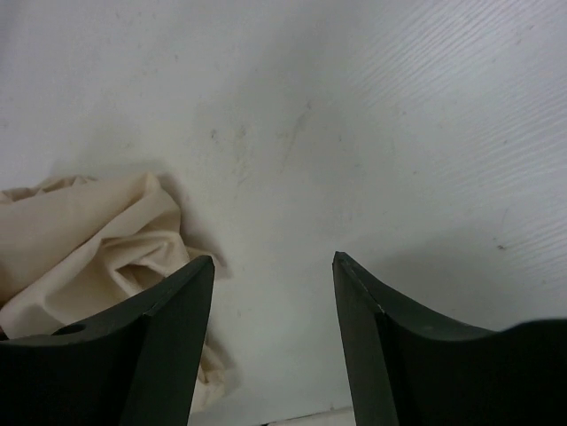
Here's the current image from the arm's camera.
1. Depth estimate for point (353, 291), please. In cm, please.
approx. 10.4 cm
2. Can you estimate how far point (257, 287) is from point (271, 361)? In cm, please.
approx. 7.7 cm
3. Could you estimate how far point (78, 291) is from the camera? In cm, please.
approx. 29.6 cm
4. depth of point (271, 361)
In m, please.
approx. 0.338 m
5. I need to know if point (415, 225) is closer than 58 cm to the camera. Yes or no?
yes
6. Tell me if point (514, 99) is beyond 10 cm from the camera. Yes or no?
yes
